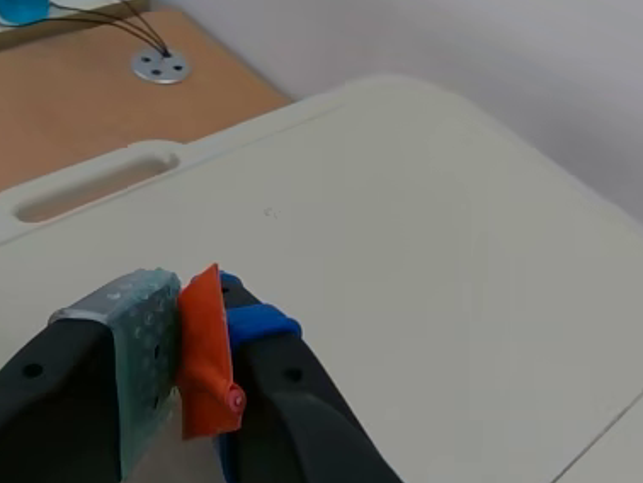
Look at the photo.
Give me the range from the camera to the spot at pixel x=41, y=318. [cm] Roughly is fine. 30 centimetres
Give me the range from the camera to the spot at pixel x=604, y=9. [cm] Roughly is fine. 54 centimetres
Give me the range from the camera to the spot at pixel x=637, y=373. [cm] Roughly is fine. 36 centimetres
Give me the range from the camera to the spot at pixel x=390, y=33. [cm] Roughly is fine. 68 centimetres
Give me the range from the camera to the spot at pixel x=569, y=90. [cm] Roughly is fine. 58 centimetres
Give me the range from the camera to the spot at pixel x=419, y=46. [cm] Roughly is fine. 67 centimetres
